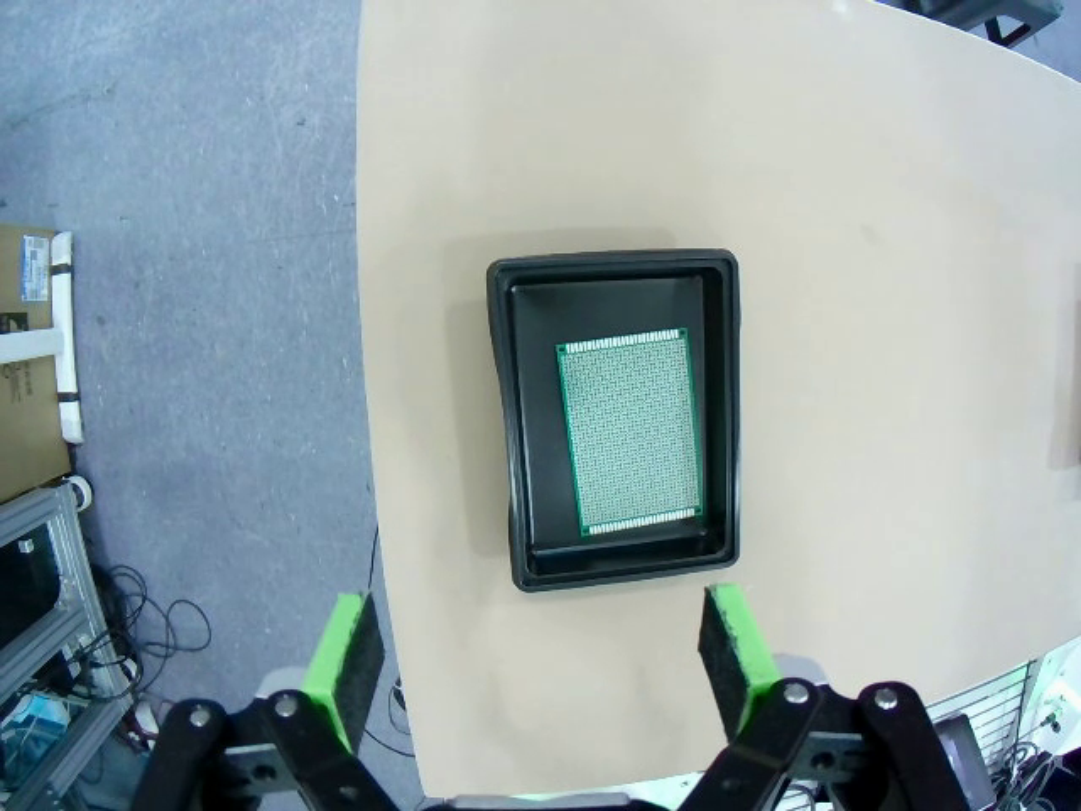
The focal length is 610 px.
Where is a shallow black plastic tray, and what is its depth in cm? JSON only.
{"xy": [612, 269], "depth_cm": 31.8}
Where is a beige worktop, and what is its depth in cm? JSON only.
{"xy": [879, 254], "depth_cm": 36.3}
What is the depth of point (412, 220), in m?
0.330
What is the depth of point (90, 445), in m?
1.155
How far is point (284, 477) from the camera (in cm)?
121.8
